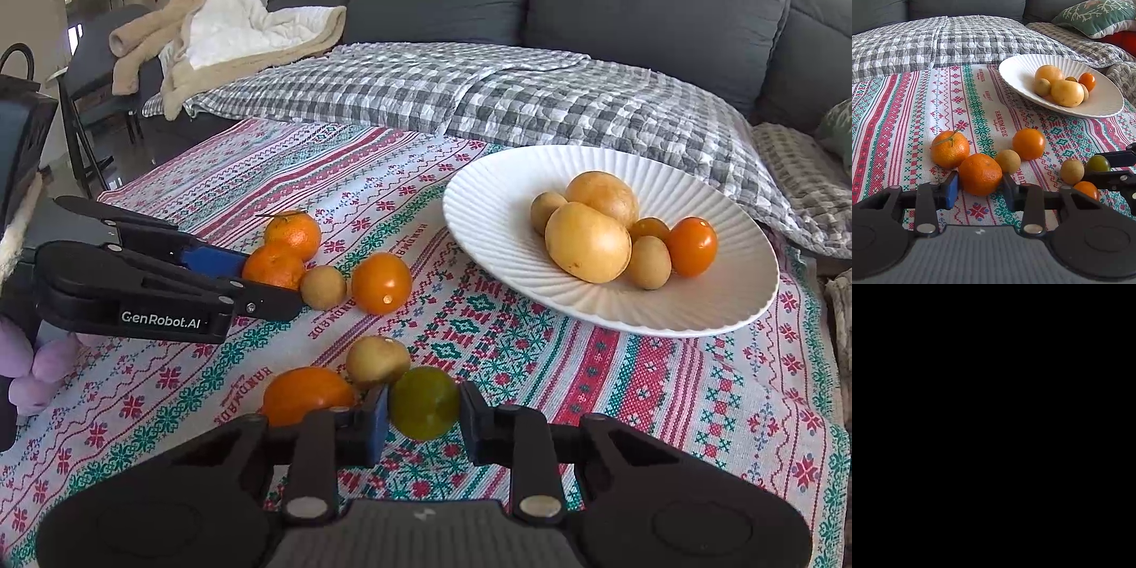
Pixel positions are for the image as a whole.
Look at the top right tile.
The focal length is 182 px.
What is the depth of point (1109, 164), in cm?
14.9
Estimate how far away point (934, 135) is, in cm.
20.9
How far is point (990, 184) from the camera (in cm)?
13.9
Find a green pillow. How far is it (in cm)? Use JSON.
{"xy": [1099, 15], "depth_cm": 38.4}
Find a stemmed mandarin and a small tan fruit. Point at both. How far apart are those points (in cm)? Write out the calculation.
Stemmed mandarin: pixel (950, 149), depth: about 16.5 cm
Small tan fruit: pixel (1008, 161), depth: about 16.7 cm
Gap across the image: about 5.5 cm
Depth gap = 16.7 - 16.5 = 0.2 cm
Total distance = sqrt(gap across the image^2 + depth gap^2) = sqrt(5.5^2 + 0.2^2) = 5.5 cm
